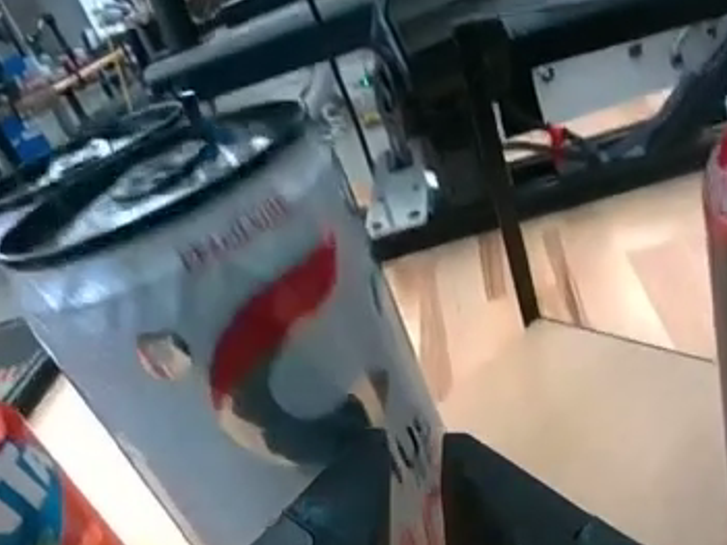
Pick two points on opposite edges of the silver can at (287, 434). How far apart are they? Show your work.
Physical size ≈ 5.3 cm
Endpoints: (162, 497), (418, 369)
Size in the image = √((418 - 162)² + (497 - 369)²) = 286 px
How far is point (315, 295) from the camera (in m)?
0.108
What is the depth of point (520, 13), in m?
0.722
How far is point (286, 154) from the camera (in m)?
0.103
